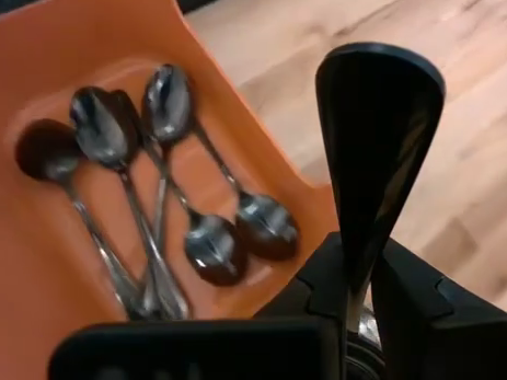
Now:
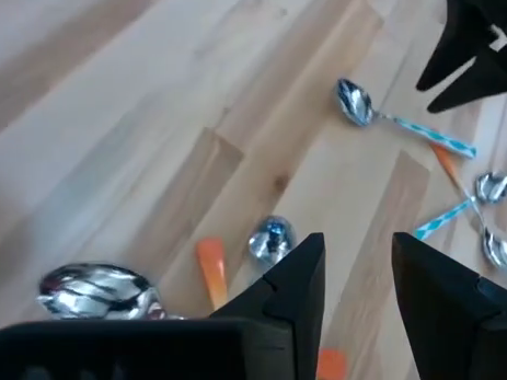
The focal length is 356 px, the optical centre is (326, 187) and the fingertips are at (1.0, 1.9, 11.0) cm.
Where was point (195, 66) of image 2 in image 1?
[458, 163]
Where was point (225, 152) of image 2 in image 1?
[463, 242]
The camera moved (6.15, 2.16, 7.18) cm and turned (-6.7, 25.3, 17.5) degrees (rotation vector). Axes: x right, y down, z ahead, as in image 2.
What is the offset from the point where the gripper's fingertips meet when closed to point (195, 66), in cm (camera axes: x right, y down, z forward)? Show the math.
Same point in image 1: (458, 163)
Lens distortion: small
Corrected for the turn = (458, 163) rotated by (6.7, -25.3, -17.5) degrees = (279, 109)
Disparity in x = 279 - 195 = 84 px
Pixels from centre = 279 - 326 = -47 px
Depth = (focal length * move right - pixels from centre * move ahead) / disparity = (356 * 6.15 - (-47) * 7.18) / 84 = (2189.4 - (-337.46)) / 84 = 2526.86 / 84 = 30.1 cm
Right of the camera = (x - centre x) * depth / focal length = (195 - 326) * 30.1 / 356 = -11.1 cm
Down from the camera = (y - centre y) * depth / focal length = (66 - 187) * 30.1 / 356 = -10.2 cm
Offset = (right, down, depth) - fingertips = (-11.1, -10.2, 30.1) - (1.0, 1.9, 11.0) = (-12.1, -12.1, 19.1) cm
Between the fingers? no
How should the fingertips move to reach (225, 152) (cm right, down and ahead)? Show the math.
Same point in image 1: (463, 242)
Lens distortion: small
Corrected for the turn = (463, 242) rotated by (6.7, -25.3, -17.5) degrees = (304, 180)
Disparity in x = 304 - 225 = 79 px
Pixels from centre = 304 - 326 = -22 px
Depth = (focal length * move right - pixels from centre * move ahead) / disparity = (356 * 6.15 - (-22) * 7.18) / 79 = (2189.4 - (-157.96)) / 79 = 2347.36 / 79 = 29.7 cm
Right of the camera = (x - centre x) * depth / focal length = (225 - 326) * 29.7 / 356 = -8.4 cm
Down from the camera = (y - centre y) * depth / focal length = (152 - 187) * 29.7 / 356 = -2.9 cm
Offset = (right, down, depth) - fingertips = (-8.4, -2.9, 29.7) - (1.0, 1.9, 11.0) = (-9.4, -4.8, 18.7) cm
Between the fingers? no
